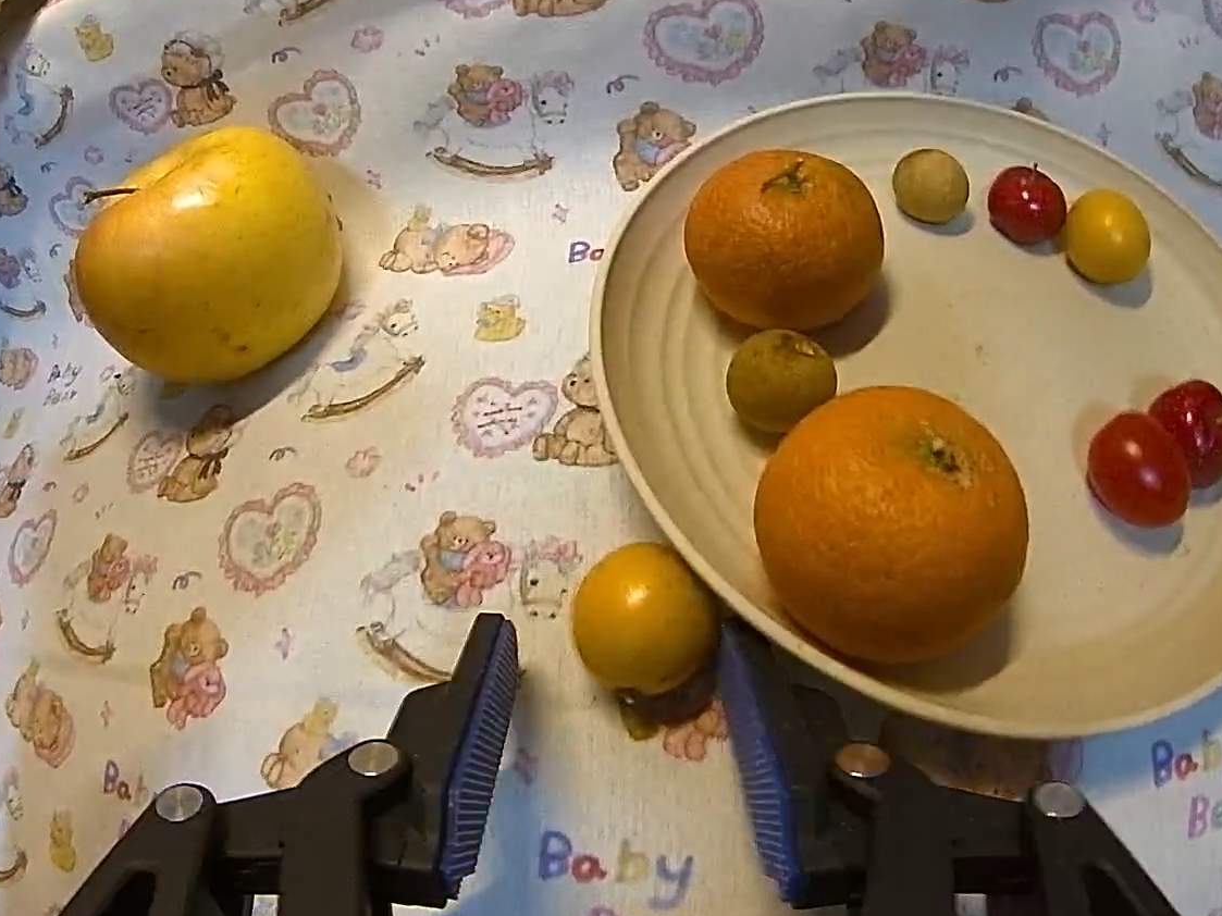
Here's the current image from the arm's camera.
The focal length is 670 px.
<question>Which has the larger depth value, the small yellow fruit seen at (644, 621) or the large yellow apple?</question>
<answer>the large yellow apple</answer>
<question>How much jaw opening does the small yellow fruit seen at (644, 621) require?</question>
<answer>2.6 cm</answer>
